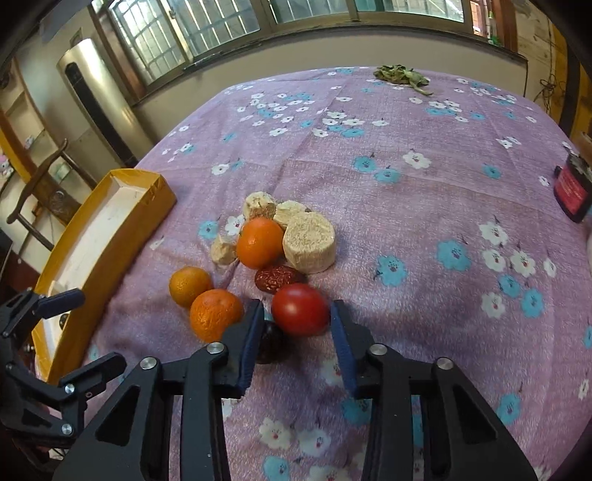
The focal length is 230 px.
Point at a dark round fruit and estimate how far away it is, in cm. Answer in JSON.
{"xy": [274, 346], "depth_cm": 11.7}
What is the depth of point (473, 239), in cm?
12.8
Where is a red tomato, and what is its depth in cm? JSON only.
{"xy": [300, 311], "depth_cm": 11.2}
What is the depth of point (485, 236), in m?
0.126
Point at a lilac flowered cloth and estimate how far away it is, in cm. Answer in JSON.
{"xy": [461, 259], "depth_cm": 12.4}
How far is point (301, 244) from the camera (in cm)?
12.7
